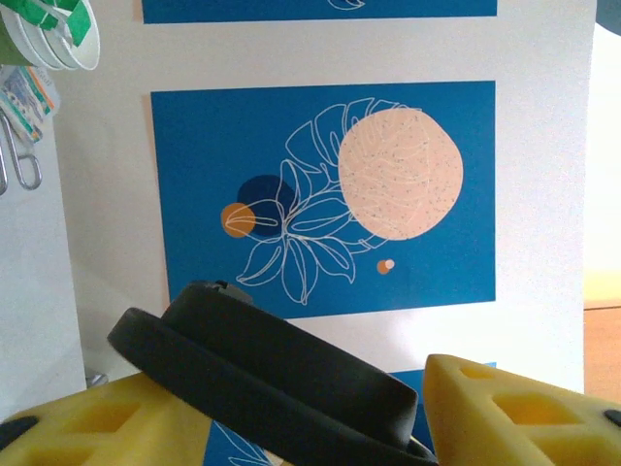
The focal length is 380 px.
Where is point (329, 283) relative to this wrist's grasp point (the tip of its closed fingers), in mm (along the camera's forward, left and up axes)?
(615, -32, -60)

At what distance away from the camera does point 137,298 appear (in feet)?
2.224

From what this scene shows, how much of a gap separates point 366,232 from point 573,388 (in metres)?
0.556

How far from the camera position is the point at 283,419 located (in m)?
0.062

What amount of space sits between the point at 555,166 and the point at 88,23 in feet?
2.539

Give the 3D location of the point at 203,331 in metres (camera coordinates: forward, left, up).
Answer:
(0.076, 0.022, -0.020)

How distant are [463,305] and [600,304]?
0.477 meters

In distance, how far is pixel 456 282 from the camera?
0.732m

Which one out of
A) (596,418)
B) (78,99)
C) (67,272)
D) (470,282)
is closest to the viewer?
(596,418)

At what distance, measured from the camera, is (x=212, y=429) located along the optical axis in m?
0.719

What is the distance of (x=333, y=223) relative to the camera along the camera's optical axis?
697mm

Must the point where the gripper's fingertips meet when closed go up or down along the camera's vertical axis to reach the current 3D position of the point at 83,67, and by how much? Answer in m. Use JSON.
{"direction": "up", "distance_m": 0.209}

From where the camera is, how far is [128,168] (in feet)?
2.143

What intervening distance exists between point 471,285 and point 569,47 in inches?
18.84

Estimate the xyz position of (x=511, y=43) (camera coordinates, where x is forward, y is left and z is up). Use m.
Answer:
(0.688, -0.366, 0.345)

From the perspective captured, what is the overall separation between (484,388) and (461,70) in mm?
735

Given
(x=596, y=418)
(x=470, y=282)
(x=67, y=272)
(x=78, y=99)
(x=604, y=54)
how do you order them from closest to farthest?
(x=596, y=418), (x=67, y=272), (x=78, y=99), (x=470, y=282), (x=604, y=54)

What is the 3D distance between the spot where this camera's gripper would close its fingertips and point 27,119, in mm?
574

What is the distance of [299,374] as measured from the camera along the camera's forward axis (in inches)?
2.86

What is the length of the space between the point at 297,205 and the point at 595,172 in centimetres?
72.4

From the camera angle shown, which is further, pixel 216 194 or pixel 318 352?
pixel 216 194

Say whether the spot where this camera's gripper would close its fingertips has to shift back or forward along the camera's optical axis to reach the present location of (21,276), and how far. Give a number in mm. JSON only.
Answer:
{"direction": "forward", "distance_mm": 392}

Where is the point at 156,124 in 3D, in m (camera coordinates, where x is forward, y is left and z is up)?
(0.651, 0.265, 0.185)

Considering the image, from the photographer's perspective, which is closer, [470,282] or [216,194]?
[216,194]

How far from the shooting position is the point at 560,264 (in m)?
0.751

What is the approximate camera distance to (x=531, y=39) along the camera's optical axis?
0.690m

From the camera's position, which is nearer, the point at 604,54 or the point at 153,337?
the point at 153,337
